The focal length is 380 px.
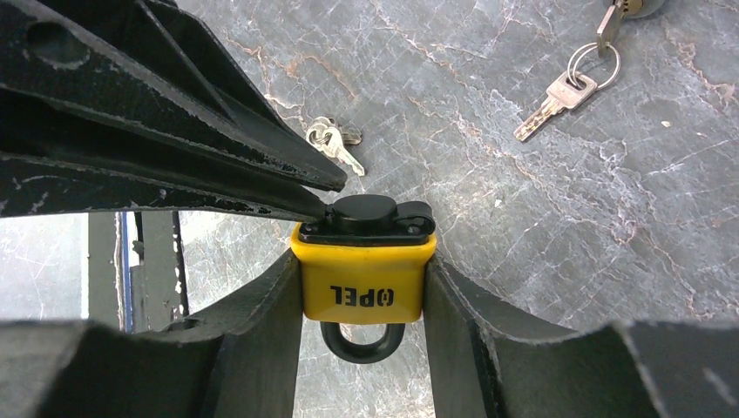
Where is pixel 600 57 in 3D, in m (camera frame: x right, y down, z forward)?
(0.106, -0.069, 0.170)

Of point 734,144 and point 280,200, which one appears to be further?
point 734,144

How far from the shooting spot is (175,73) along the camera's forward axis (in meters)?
0.105

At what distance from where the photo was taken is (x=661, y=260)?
14.9cm

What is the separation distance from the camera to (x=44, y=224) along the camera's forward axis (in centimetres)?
40.1

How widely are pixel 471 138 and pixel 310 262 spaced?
117 millimetres

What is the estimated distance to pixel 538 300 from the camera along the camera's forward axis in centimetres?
16.6

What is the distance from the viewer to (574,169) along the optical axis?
0.171 m

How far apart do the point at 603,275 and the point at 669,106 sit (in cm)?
7.8

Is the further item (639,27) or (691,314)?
(639,27)

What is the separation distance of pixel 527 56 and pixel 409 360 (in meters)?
0.167

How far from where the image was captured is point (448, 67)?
21.4cm

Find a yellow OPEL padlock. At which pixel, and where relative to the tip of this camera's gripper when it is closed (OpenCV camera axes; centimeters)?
[362, 279], offset (0.0, 0.6, -2.2)

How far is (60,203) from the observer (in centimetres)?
9.0

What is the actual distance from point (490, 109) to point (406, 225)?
4.11 inches

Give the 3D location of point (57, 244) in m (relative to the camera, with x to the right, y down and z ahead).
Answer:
(-0.313, 0.034, 0.377)

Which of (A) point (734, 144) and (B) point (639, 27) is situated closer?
(A) point (734, 144)

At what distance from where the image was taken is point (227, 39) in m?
0.322
